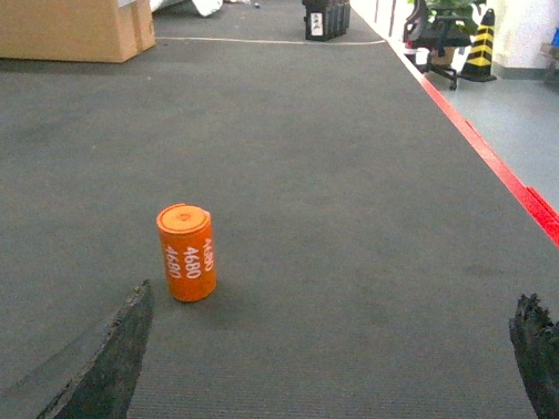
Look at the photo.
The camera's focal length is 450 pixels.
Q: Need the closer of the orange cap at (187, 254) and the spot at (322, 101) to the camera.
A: the orange cap at (187, 254)
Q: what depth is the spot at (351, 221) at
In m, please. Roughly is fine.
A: 0.54 m
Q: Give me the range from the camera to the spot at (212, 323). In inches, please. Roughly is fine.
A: 15 in
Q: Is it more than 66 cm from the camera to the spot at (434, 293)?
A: no
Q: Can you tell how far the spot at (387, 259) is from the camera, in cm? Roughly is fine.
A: 48 cm
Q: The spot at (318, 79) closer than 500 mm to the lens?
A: no
